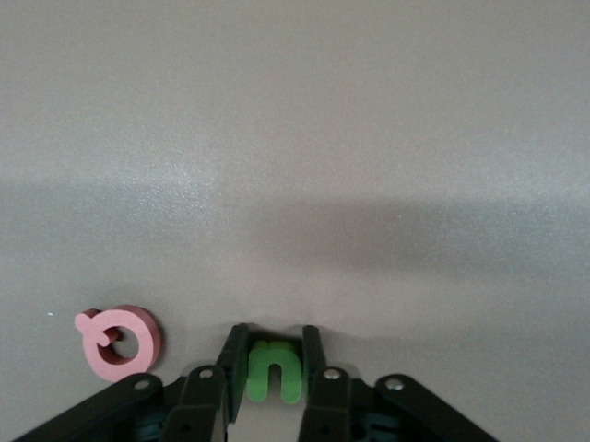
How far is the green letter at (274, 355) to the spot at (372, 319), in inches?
~1.8in
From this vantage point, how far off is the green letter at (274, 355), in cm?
~15.1cm
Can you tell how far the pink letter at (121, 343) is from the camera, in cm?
~16.3cm
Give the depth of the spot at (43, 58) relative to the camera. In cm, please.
~15.9cm
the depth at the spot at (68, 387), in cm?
~16.6cm
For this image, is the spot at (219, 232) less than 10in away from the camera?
yep
